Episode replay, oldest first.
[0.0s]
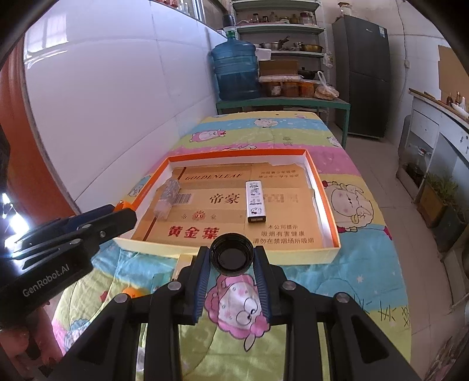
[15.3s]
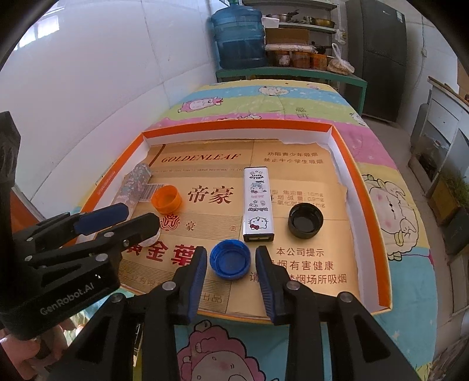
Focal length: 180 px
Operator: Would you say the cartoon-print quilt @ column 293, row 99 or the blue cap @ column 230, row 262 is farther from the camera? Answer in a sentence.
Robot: Between the cartoon-print quilt @ column 293, row 99 and the blue cap @ column 230, row 262, the object deeper in the scene is the cartoon-print quilt.
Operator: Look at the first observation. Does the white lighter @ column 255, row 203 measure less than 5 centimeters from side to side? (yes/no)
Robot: yes
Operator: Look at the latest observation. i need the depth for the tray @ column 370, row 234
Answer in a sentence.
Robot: Relative to the camera, the tray @ column 370, row 234 sits at a depth of 11.2 centimeters.
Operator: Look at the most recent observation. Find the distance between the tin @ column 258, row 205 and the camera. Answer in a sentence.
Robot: The distance from the camera to the tin @ column 258, row 205 is 15.4 centimeters.
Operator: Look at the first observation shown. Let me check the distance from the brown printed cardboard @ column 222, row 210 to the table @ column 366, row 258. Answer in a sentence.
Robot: Measured in 3D, the distance from the brown printed cardboard @ column 222, row 210 to the table @ column 366, row 258 is 21.6 centimeters.
